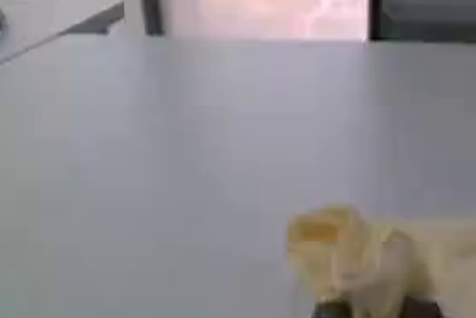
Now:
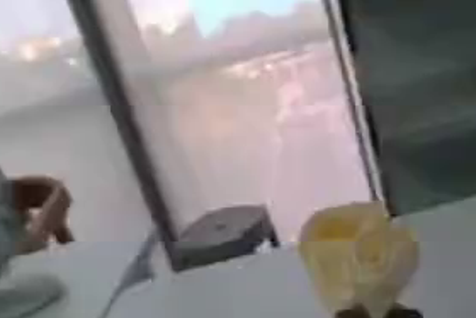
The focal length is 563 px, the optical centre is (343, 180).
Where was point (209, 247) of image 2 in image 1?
hidden
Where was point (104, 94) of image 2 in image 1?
out of view
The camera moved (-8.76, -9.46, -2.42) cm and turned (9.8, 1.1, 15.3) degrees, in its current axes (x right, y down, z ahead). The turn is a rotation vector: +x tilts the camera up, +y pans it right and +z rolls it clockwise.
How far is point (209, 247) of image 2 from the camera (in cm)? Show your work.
Same point in image 1: hidden, so can't triangulate
Depth by eye ≈ 147.1 cm
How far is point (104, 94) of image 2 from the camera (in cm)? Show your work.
Same point in image 1: out of view, so can't triangulate
Depth by eye ≈ 165.5 cm
